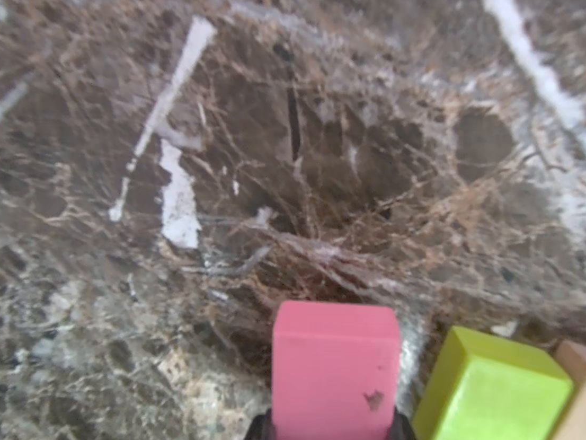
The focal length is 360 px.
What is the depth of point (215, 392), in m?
0.11
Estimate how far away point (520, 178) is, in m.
0.10
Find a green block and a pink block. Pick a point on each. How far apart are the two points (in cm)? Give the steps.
Green block: at (498, 388), depth ≈ 9.4 cm
Pink block: at (336, 367), depth ≈ 8.0 cm
Gap across the image ≈ 4.5 cm
Depth gap = 9.4 - 8.0 = 1.4 cm
Straight-line distance = √(gap across the image² + depth gap²) = √(4.5² + 1.4²) = 4.7 cm
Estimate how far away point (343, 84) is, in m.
0.09
